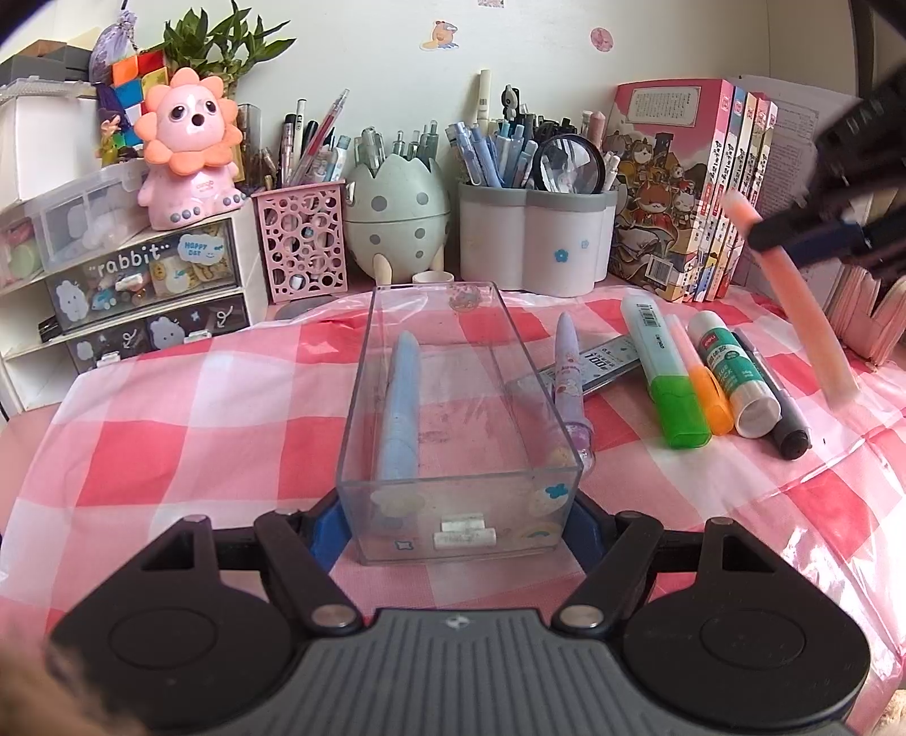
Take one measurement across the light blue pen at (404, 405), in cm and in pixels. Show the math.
Real size ≈ 1.7 cm
Opposite edges: (384, 405), (419, 406)
Size in the image = √((419 − 384)² + (406 − 405)²) = 35 px
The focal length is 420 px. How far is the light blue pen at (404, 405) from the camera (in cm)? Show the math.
Distance from the camera = focal length × real size ÷ size in the image = 420 × 1.7 ÷ 35 = 20.4 cm
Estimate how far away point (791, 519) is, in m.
0.142
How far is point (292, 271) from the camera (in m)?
0.328
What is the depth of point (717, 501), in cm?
15.8
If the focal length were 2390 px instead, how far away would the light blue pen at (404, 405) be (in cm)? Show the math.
Distance from the camera = focal length × real size ÷ size in the image = 2390 × 1.7 ÷ 35 = 116.1 cm
